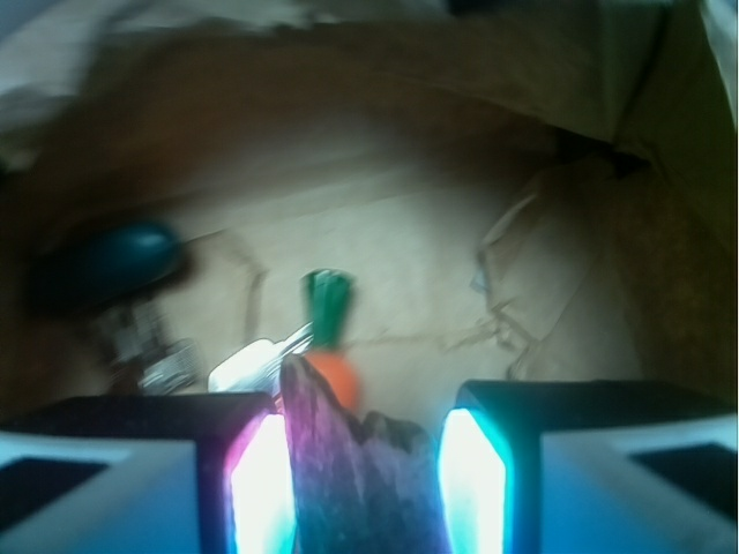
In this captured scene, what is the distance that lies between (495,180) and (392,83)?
0.202 feet

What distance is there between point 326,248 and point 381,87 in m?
0.071

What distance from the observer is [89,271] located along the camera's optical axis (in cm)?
14.6

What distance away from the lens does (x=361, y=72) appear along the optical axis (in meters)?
0.147

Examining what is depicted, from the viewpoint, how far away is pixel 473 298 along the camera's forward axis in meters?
0.159

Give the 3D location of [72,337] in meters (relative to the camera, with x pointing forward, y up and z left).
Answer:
(0.160, -0.024, 0.122)

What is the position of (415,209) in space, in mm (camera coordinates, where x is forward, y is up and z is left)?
(168, 32, -28)

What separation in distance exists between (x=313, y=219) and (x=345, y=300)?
39 mm

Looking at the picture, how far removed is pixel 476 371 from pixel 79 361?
169mm

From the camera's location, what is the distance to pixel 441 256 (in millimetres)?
163

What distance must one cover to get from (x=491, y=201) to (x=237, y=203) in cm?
11.3

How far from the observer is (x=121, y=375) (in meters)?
0.158

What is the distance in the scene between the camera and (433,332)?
158mm

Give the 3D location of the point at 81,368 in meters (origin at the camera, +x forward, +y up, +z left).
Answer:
(0.158, -0.037, 0.117)

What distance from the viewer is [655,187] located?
0.466ft

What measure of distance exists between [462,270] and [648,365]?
86 mm

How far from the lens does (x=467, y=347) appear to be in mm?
156

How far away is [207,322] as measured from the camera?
0.162 m
